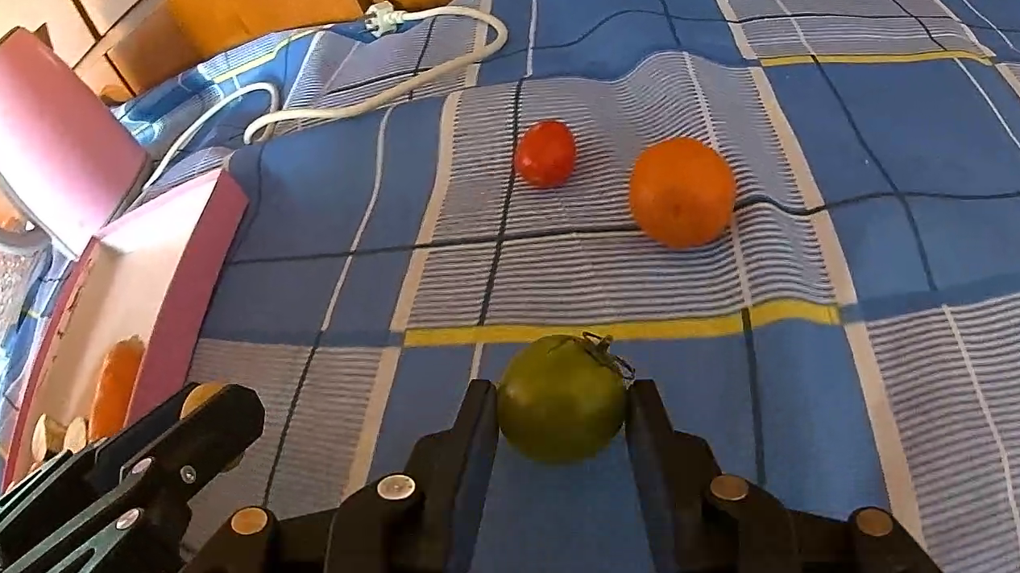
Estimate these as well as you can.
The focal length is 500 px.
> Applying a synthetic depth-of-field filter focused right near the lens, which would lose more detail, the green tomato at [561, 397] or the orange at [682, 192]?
The orange.
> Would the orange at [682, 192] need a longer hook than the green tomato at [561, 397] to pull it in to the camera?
Yes.
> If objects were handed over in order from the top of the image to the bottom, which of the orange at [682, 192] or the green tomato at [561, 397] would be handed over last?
The green tomato.
